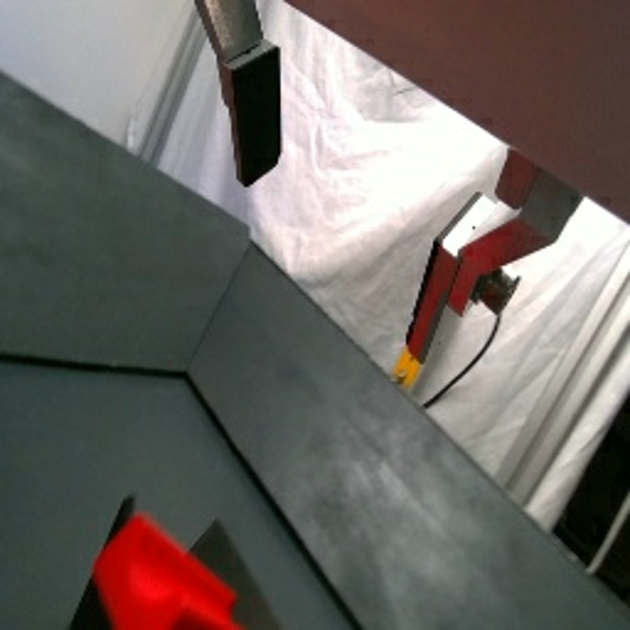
3D dist the spot at (306,185) to the spot at (257,286) = 21.1 cm
camera range to the spot at (257,286) = 60.5 cm
depth of the spot at (582,444) = 46.2 cm
extra camera distance the spot at (542,326) compared to the spot at (82,303) = 11.8 cm
depth reading for the spot at (399,532) = 41.3 cm
point-to-point distance the spot at (365,77)–the spot at (542,326) = 46.2 cm
